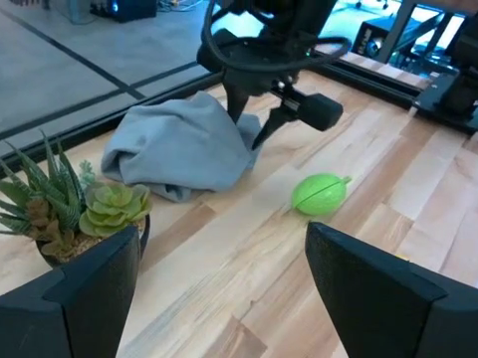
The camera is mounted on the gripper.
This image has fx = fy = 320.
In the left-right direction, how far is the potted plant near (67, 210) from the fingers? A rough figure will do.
Something like 11 centimetres to the left.
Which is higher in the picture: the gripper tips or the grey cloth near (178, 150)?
The grey cloth near (178, 150) is higher in the picture.
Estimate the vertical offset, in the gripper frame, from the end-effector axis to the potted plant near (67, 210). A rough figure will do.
It's 6 centimetres down.
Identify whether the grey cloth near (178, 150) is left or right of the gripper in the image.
From what I can see, left.
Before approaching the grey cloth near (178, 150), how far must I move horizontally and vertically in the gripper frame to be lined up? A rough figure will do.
In the gripper's own frame, pointing the fingers straight at the grey cloth near (178, 150) calls for a shift of 3 centimetres to the left and 4 centimetres down.
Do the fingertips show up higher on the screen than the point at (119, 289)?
Yes.
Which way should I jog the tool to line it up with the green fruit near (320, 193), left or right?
It's right for the green fruit near (320, 193).
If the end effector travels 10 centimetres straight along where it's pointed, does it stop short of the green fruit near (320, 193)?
Yes.
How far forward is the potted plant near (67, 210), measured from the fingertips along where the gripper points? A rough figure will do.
Looks like 14 centimetres.
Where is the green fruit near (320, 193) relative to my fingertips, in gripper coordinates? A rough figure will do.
You'd move 14 centimetres to the right, 9 centimetres down and 26 centimetres forward.
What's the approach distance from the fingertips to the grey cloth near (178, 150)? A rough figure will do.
Estimated 29 centimetres.
